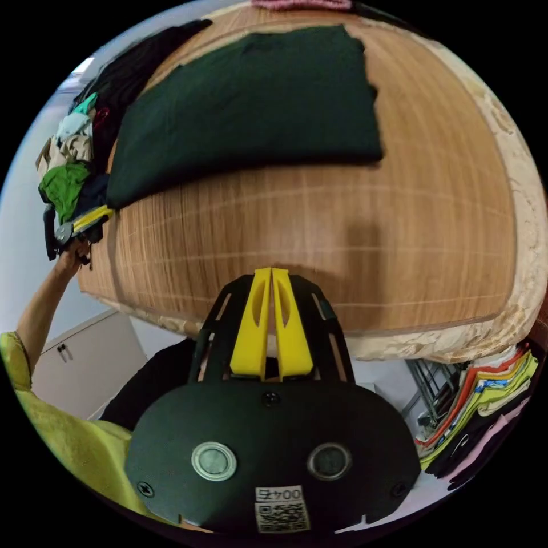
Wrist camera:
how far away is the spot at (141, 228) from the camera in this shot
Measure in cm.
24 cm

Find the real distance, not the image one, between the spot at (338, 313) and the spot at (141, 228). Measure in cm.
37 cm

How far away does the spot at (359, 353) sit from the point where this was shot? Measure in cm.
18 cm

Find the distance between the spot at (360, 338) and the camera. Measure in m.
0.18 m

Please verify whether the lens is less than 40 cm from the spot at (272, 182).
Yep

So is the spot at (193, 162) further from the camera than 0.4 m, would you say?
Nope

